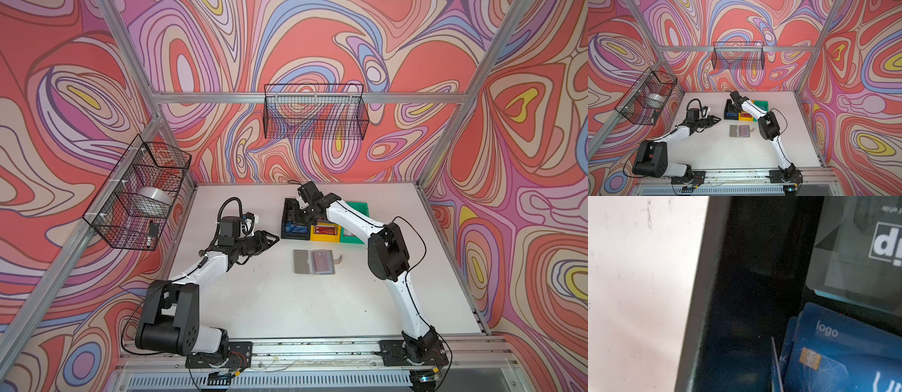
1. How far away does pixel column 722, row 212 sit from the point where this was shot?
approx. 9.4 centimeters
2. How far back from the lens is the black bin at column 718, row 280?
approx. 9.8 centimeters
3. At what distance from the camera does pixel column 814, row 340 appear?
approx. 13.8 centimeters
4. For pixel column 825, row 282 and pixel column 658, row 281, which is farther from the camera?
pixel column 658, row 281
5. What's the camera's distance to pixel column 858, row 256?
approx. 12.3 centimeters
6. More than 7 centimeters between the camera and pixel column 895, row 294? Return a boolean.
true
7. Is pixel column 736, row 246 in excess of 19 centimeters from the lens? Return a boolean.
false
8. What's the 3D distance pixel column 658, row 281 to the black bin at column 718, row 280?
approx. 14.9 centimeters
